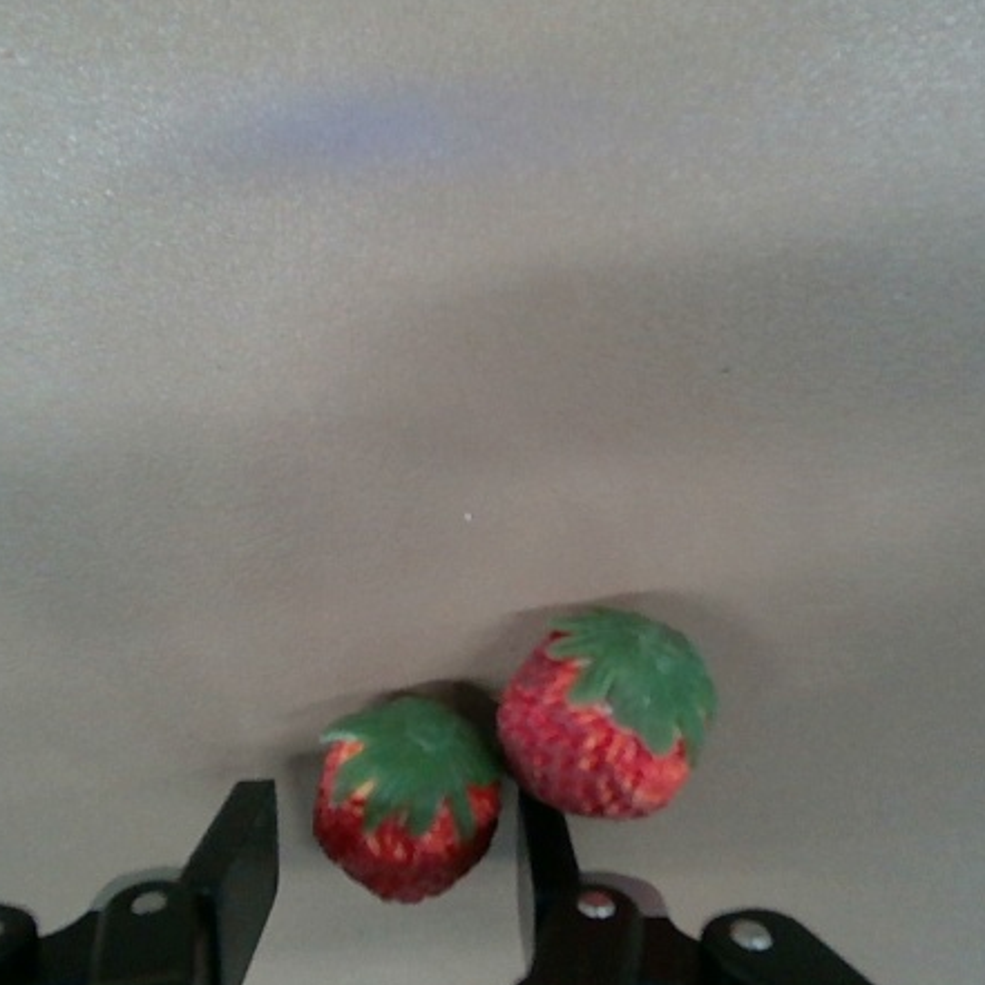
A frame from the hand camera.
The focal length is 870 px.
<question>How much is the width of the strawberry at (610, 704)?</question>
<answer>It's about 1.2 inches across.</answer>
